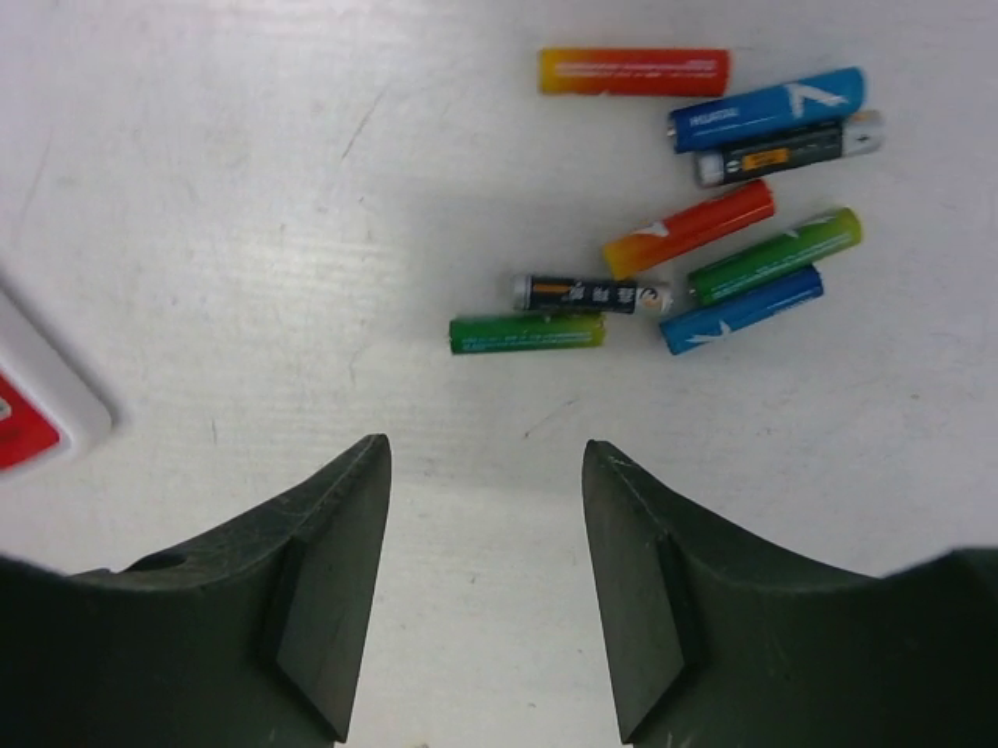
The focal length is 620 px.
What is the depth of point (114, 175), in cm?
16.0
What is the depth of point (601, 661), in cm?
25.2
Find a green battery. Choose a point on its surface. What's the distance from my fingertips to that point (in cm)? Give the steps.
Where the fingertips would meet: pixel (483, 449), depth ≈ 14.9 cm
Green battery: pixel (830, 232), depth ≈ 15.3 cm
Forward = object depth - fingertip depth = 15.3 - 14.9 = 0.4 cm
Right of the fingertips ≈ 8.7 cm
Down from the fingertips ≈ -5.4 cm
Straight-line distance = sqrt(forward^2 + right^2 + down^2) = sqrt(0.4^2 + 8.7^2 + (-5.4)^2) = 10.2 cm
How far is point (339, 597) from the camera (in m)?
0.101
